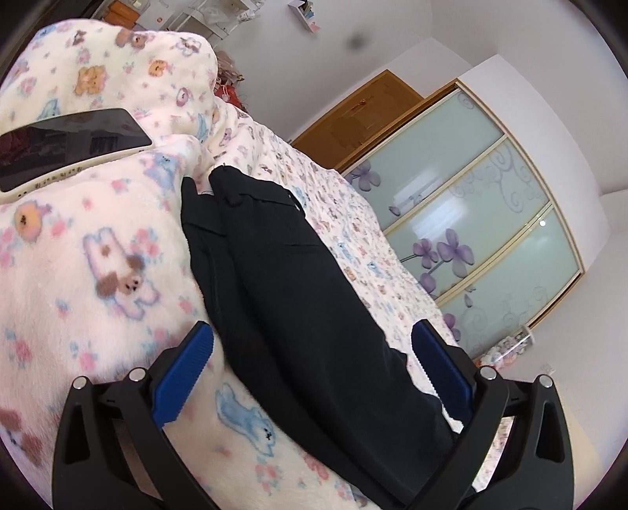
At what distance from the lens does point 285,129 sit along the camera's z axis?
9.935 feet

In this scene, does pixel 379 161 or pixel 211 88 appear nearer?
pixel 211 88

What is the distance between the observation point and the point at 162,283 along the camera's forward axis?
0.107 m

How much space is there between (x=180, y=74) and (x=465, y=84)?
112.74 inches

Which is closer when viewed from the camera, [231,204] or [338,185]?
[231,204]

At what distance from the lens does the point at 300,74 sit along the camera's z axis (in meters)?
2.147

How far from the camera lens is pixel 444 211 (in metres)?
2.048

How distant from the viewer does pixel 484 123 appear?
1.761m

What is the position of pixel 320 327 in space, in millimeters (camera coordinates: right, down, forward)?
(5, 57, 185)

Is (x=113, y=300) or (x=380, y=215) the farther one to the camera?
(x=380, y=215)

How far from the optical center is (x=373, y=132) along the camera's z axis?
2708 millimetres

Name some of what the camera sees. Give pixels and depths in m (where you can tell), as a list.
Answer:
- patterned sheet [353,243]
- cream fleece blanket [98,275]
- wooden door [365,114]: 2.789 m
- phone [67,145]

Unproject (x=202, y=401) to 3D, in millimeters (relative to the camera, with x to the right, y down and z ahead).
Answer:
(-55, 73, 94)

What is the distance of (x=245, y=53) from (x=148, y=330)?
2.386 m

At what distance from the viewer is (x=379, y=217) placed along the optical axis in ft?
7.589

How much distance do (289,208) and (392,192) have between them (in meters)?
2.200

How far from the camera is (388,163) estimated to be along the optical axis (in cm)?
223.7

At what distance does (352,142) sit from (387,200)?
1065 mm
